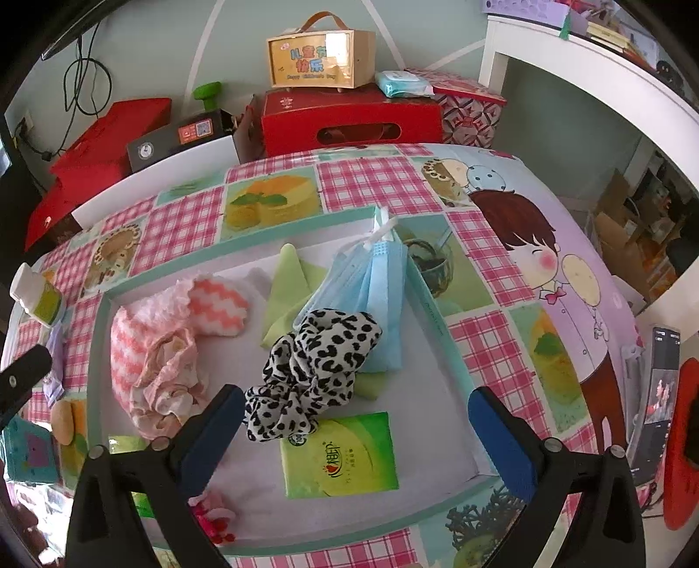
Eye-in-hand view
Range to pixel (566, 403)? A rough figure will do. 6 inches
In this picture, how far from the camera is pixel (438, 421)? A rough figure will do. 6 inches
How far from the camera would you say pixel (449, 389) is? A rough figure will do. 7 inches
